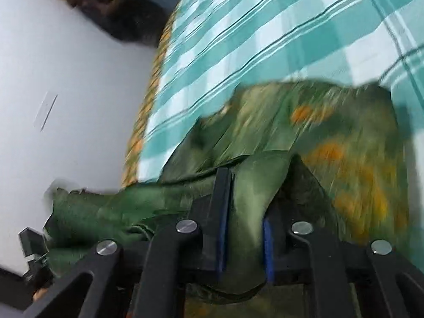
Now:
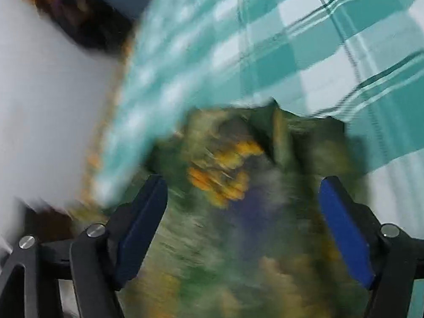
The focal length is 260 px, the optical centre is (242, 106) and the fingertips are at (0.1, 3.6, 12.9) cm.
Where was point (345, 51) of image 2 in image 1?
[385, 27]
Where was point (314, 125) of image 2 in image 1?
[361, 94]
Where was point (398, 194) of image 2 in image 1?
out of view
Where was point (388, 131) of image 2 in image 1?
out of view
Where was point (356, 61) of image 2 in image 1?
[396, 36]
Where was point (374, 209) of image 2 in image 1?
[418, 167]
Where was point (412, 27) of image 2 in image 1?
out of view
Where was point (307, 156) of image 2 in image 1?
[358, 119]
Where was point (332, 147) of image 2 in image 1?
[379, 114]
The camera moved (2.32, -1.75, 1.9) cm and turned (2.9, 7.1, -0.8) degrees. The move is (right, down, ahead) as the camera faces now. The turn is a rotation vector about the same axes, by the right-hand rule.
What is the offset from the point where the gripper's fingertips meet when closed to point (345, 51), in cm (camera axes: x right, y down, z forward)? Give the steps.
Match in image 1: (385, 27)
Lens distortion: too large to triangulate
Depth by eye ≈ 29.1 cm
Right of the camera ≈ 12.4 cm
Down from the camera ≈ -6.6 cm
From the fingertips = (right, down, depth) - fingertips = (12.4, -6.6, 29.1) - (0.1, 3.6, 12.9) = (12.3, -10.2, 16.2) cm
Is that point where the fingertips would close? no
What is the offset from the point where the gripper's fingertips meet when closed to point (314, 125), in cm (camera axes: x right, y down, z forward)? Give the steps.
Match in image 1: (361, 94)
Lens distortion: too large to triangulate
Depth by eye ≈ 23.0 cm
Right of the camera ≈ 6.6 cm
Down from the camera ≈ 1.7 cm
From the fingertips = (right, down, depth) - fingertips = (6.6, 1.7, 23.0) - (0.1, 3.6, 12.9) = (6.5, -1.9, 10.1) cm
Is that point where the fingertips would close? no
